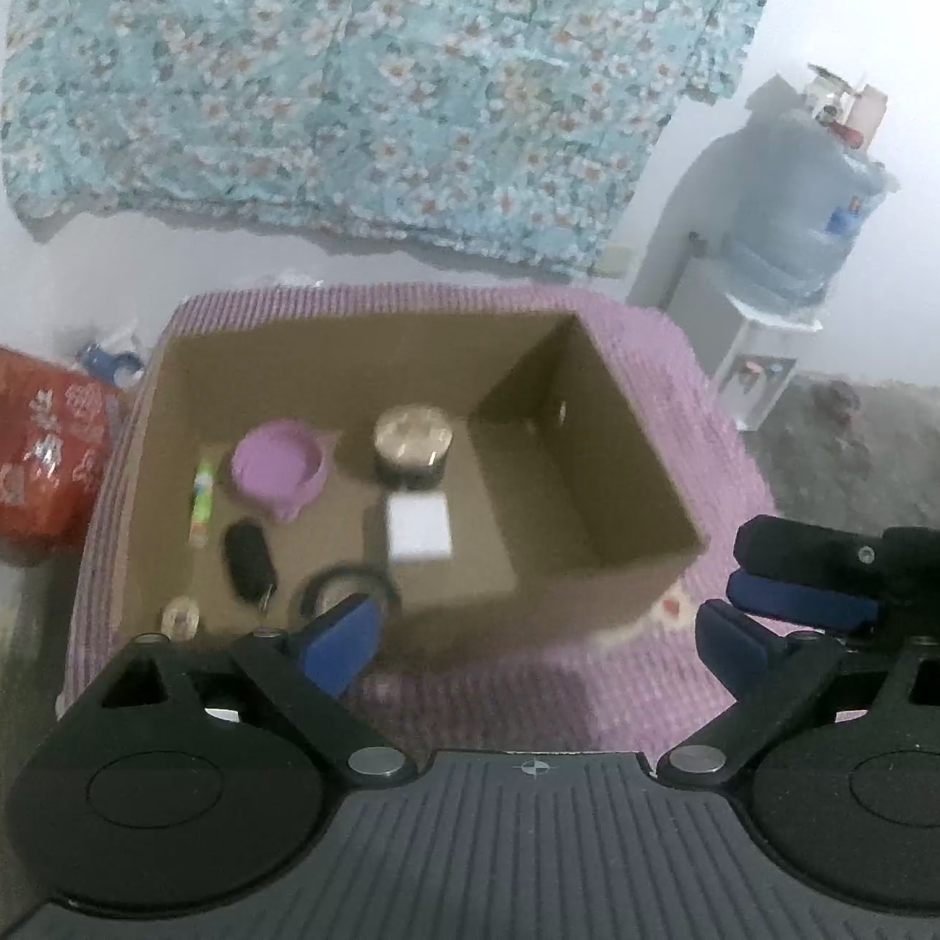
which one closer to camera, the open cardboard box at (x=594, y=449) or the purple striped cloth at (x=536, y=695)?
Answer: The purple striped cloth
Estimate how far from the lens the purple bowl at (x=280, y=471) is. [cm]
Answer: Roughly 35.7 centimetres
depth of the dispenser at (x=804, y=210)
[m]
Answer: Roughly 0.836 metres
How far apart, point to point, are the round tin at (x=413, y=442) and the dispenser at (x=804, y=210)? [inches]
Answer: Roughly 34.8 inches
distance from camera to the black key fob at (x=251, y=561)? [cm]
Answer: Roughly 30.7 centimetres
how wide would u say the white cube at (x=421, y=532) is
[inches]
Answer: Roughly 1.6 inches
